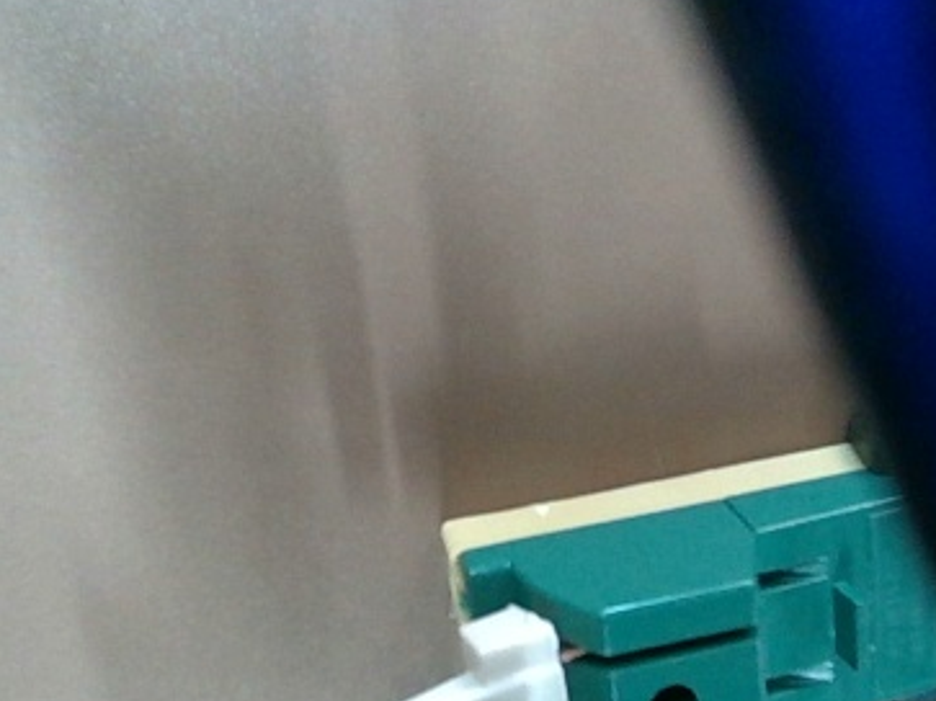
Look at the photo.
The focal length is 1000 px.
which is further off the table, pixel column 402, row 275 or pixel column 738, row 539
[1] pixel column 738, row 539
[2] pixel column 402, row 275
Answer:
1
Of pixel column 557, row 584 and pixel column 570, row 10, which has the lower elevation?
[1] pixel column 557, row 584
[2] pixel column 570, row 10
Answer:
2
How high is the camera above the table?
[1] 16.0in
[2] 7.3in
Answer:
2
